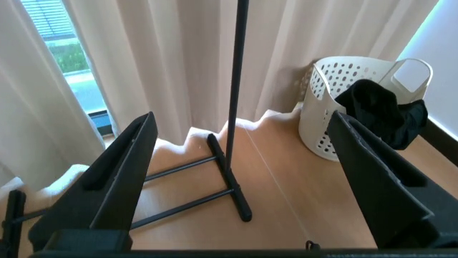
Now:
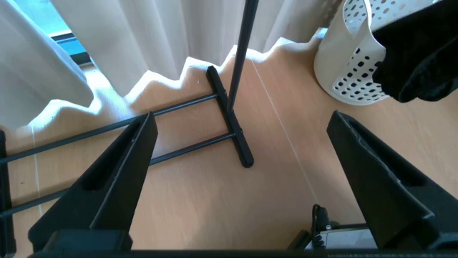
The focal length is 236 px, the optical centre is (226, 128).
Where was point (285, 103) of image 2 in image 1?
[277, 162]
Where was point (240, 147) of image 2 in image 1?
[239, 202]
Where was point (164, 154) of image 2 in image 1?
[168, 209]
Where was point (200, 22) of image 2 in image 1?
[201, 98]
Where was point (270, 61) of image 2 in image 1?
[261, 129]
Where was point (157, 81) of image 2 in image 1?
[164, 147]
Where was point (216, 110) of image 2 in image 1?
[216, 170]
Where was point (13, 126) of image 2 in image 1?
[34, 187]
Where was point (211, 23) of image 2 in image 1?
[210, 98]
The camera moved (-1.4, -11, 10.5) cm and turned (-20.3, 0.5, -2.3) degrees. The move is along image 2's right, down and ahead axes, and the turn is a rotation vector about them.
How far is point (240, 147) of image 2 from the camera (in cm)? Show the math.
Same point in image 1: (239, 202)
Lens distortion: small
With the camera's turn undone = (239, 202) rotated by (20.3, -0.5, 2.3) degrees = (235, 116)
Shift in y = 116 - 147 = -31 px
Pixels from centre = 116 - 128 = -12 px
Depth = (focal length * move down - pixels from centre * move ahead) / shift = (236 * (-11) - (-12) * 10.5) / (-31) = (-2596 - (-126)) / (-31) = -2470 / (-31) = 79.7 cm
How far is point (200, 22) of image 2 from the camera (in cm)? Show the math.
Same point in image 1: (201, 98)
Lens distortion: small
With the camera's turn undone = (201, 98) rotated by (20.3, -0.5, 2.3) degrees = (199, 4)
Shift in y = 4 - 22 = -18 px
Pixels from centre = 4 - 128 = -124 px
Depth = (focal length * move down - pixels from centre * move ahead) / shift = (236 * (-11) - (-124) * 10.5) / (-18) = (-2596 - (-1302)) / (-18) = -1294 / (-18) = 71.9 cm
